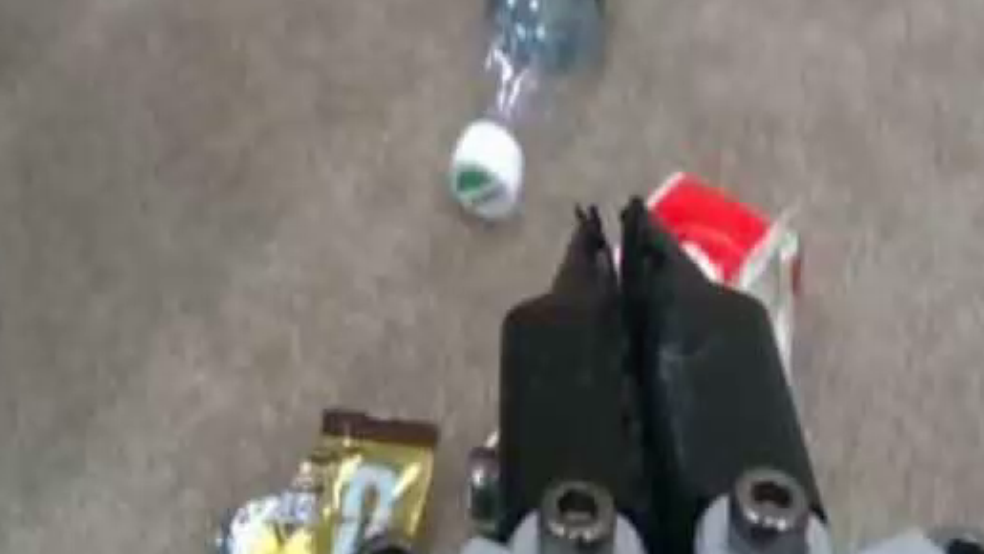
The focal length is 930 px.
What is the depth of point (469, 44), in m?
0.493
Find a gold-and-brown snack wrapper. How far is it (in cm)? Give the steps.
Pixel: (383, 457)
Opposite edges: (331, 491), (428, 491)
Size in pixels = 428 - 331 = 97 px
Physical size: about 3.8 cm
Depth = focal length * physical size / size in pixels = 930 * 3.8 / 97 = 36.4 cm
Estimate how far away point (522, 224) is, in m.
0.439
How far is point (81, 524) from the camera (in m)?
0.351
